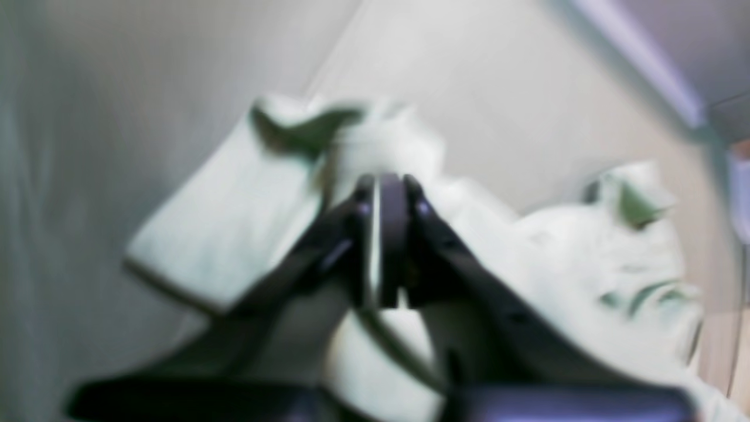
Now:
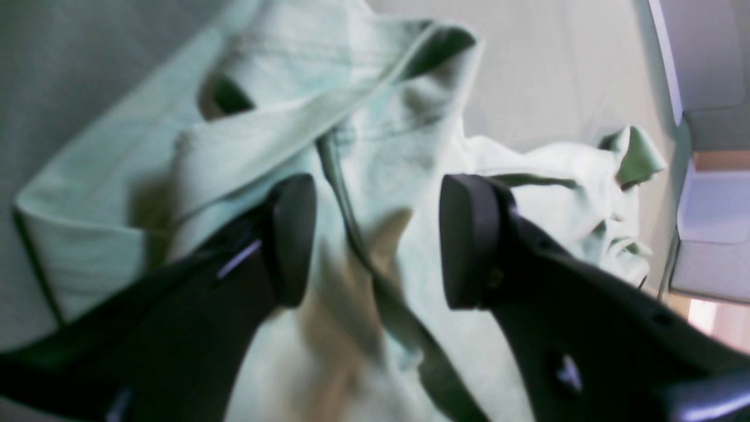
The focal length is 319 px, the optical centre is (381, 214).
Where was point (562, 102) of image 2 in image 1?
[515, 179]
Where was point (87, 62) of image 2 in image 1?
[42, 348]
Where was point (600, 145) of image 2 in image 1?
[584, 198]
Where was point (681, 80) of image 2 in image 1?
[686, 78]
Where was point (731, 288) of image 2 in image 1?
out of view
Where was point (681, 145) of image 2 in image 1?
[711, 144]
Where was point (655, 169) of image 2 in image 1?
[653, 210]
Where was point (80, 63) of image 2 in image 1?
[37, 350]
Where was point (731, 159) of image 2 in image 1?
out of view
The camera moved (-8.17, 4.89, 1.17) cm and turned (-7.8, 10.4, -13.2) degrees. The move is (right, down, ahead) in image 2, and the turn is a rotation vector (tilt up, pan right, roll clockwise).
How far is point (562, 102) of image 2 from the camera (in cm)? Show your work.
Same point in image 1: (515, 179)
Lens distortion: small
Without the rotation = (515, 179) rotated by (7.8, -10.4, 13.2) degrees = (462, 162)
Disparity in x = 462 - 562 = -100 px
Pixels from centre = 462 - 381 = 81 px
Depth = (focal length × move right - pixels from centre × move ahead) / disparity = (319 × (-8.17) - 81 × 1.17) / (-100) = (-2606.23 - 94.77) / (-100) = -2701 / (-100) = 27.0 cm
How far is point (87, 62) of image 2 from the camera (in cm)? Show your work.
Same point in image 1: (42, 348)
Lens distortion: too large to triangulate
Depth ≈ 9.3 cm
